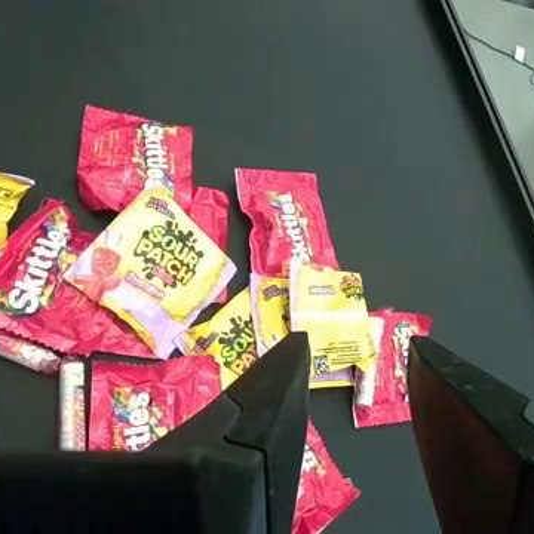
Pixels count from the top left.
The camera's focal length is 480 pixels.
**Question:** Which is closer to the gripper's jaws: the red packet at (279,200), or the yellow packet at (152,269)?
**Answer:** The yellow packet.

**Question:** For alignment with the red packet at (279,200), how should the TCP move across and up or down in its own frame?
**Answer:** Left by 4.1 cm; down by 2.4 cm.

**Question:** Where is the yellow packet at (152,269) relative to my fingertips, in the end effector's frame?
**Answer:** Left by 11.0 cm; down by 4.5 cm; forward by 17.0 cm.

